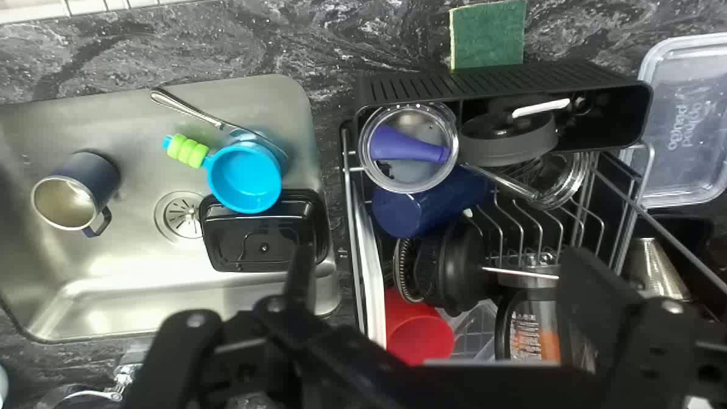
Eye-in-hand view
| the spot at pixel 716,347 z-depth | 11.2 cm. |
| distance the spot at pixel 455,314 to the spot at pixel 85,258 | 69.7 cm. |
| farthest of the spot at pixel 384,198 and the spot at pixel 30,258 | The spot at pixel 30,258. |
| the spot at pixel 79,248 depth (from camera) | 80.4 cm. |
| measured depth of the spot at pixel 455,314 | 47.3 cm. |
